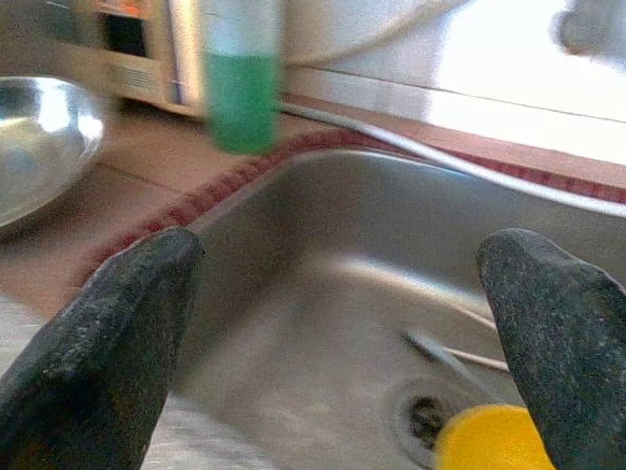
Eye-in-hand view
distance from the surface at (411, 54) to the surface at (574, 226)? about 226 millimeters
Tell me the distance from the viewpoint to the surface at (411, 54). about 438 millimeters
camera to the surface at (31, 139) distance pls about 289 millimeters
